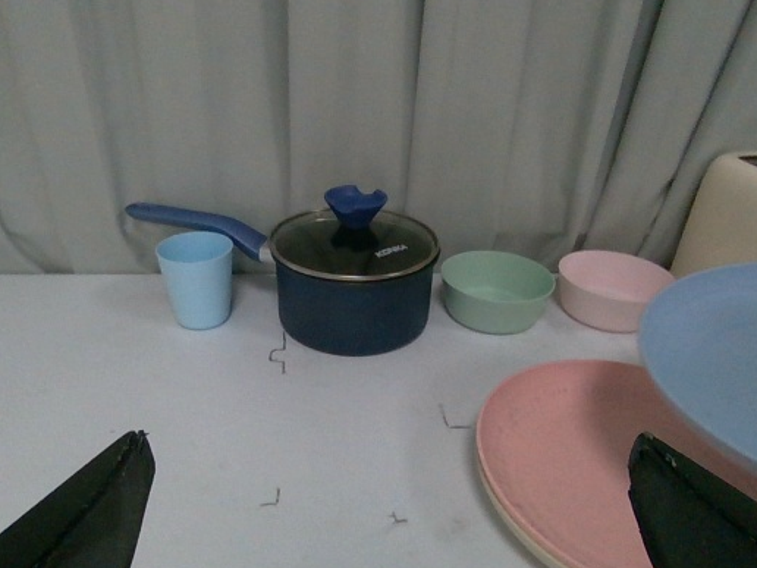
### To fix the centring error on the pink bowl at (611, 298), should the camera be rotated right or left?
right

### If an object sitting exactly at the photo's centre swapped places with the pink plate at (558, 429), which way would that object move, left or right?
right

